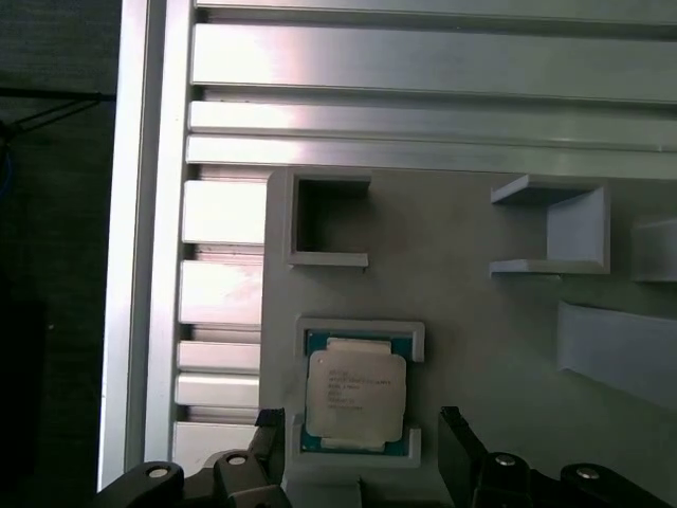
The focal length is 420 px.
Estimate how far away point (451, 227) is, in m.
0.201
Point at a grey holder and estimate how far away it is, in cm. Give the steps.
Location: (574, 203)
Edge pixels: (550, 177), (550, 273)
Size in the image = 273 - 177 = 96 px
Actual size ≈ 3.8 cm
Depth = focal length × actual size / size in the image = 420 × 3.8 / 96 = 16.6 cm
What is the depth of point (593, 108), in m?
0.210
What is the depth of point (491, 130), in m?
0.209
